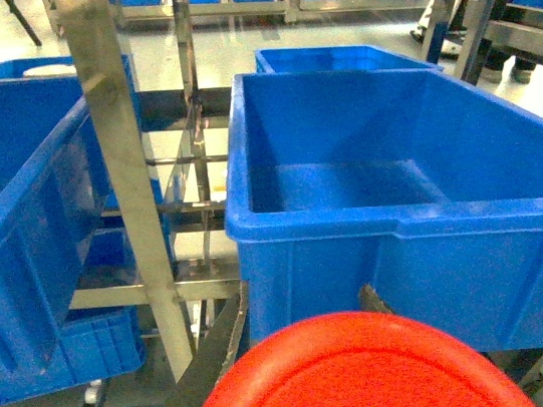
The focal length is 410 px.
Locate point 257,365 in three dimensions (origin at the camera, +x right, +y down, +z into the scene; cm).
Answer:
(-0.3, 3.0, 7.2)

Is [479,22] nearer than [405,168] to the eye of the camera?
No

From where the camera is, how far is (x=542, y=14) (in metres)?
0.915

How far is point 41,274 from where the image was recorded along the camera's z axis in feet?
1.207

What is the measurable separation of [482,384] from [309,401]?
0.104 feet

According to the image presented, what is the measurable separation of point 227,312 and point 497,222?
26.1 centimetres

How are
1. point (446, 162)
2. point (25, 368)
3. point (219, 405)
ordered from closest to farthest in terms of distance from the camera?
1. point (219, 405)
2. point (25, 368)
3. point (446, 162)

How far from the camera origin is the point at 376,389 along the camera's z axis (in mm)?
75

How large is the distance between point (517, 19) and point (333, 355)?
116.9 centimetres

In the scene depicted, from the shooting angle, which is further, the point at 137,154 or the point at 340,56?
the point at 340,56

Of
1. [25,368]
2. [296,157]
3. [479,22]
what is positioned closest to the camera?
[25,368]

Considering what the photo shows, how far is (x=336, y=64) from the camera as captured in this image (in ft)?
3.711

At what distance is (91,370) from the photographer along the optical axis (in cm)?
79.9

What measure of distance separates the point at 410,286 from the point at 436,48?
97.8 centimetres

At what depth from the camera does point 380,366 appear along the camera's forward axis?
74 mm

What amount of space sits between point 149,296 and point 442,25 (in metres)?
1.012

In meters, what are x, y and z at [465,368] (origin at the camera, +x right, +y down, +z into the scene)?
(0.035, 0.030, 0.072)

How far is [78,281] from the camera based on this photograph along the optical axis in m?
0.488

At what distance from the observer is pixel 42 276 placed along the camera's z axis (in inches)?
14.57

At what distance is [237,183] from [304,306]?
0.113 meters

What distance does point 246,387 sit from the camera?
0.069 meters

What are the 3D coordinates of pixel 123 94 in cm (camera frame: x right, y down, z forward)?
(-12.3, -9.1, 34.0)
